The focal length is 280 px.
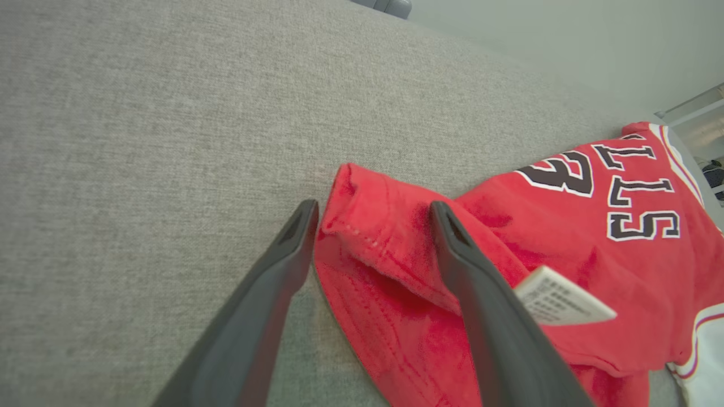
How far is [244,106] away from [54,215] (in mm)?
82

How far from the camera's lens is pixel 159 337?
0.089 m

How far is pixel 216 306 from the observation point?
3.86 inches

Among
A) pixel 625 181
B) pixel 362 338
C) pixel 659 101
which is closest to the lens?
pixel 362 338

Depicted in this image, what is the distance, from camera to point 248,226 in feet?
0.368

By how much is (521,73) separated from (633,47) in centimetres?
60.4

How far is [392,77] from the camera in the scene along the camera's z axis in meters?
0.184

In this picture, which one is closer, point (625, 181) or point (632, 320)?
point (632, 320)

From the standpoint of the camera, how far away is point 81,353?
0.081 meters

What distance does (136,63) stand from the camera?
0.123 m

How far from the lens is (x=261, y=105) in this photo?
13.7cm

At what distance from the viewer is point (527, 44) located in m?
0.580

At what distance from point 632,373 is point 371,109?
0.670 ft

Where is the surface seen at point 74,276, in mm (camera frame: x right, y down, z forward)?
(-94, 27, 87)

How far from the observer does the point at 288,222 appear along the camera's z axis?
0.306 ft

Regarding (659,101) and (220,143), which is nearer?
(220,143)

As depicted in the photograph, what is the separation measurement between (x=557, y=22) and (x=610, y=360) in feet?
2.121

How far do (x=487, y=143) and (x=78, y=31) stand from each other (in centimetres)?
23.3

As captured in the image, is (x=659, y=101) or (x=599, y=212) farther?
(x=659, y=101)

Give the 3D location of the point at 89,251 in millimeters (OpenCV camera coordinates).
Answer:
(-92, 20, 91)

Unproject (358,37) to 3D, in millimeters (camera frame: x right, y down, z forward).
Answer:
(-1, -110, 192)

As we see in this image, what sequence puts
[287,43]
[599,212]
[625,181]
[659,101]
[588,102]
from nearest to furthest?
[287,43]
[599,212]
[625,181]
[588,102]
[659,101]

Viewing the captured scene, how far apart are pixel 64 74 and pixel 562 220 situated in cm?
25.4
